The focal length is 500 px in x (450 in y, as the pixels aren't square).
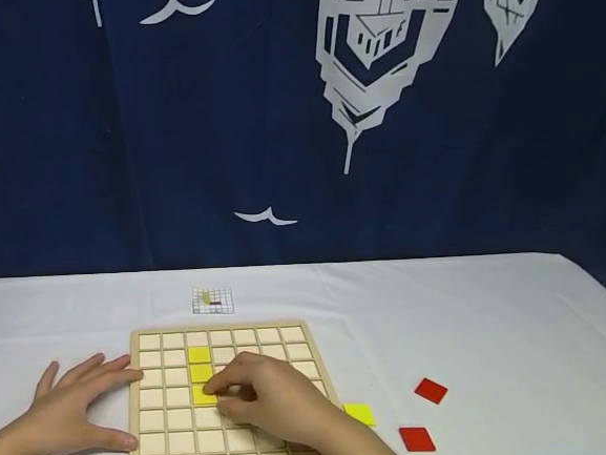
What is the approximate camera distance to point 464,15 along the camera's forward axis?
56.3 centimetres

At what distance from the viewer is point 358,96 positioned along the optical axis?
608mm

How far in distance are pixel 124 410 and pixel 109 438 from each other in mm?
51

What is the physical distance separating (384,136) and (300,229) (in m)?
0.18

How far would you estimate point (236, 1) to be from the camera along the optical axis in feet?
1.71

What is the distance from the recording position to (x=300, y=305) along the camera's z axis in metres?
0.69

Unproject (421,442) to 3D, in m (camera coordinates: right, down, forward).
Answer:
(0.110, 0.233, 0.538)

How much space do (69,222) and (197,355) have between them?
0.850ft

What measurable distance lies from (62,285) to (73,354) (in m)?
0.15

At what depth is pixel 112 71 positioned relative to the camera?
0.52 m

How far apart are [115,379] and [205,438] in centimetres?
11.7

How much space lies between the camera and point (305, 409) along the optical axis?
1.493ft

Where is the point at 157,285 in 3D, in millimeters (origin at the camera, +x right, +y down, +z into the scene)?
(-203, 92, 692)

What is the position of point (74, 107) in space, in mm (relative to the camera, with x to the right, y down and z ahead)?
(-252, -153, 524)

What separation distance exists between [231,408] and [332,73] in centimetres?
41.1

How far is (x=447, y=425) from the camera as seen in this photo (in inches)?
21.98

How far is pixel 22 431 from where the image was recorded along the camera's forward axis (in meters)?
0.40

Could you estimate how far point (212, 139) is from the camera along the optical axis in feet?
2.01
